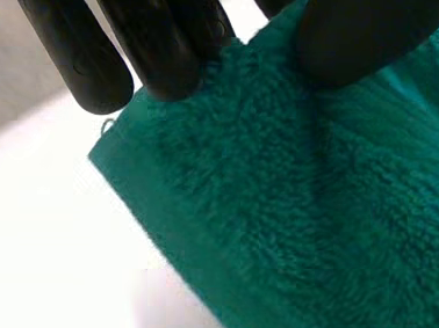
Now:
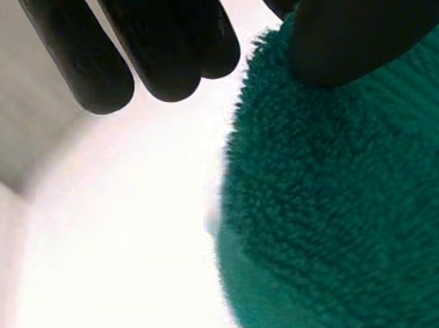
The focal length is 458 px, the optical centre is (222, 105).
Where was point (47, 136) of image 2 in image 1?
out of view
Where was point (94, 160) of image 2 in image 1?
out of view
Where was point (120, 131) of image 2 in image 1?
out of view
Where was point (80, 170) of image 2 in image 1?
out of view
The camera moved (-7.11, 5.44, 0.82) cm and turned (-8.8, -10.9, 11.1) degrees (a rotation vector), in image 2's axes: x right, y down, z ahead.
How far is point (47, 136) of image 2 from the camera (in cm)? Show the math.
Same point in image 1: out of view, so can't triangulate
Estimated depth ≈ 68.7 cm
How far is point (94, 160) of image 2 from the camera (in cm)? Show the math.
Same point in image 1: out of view, so can't triangulate
Estimated depth ≈ 57.4 cm
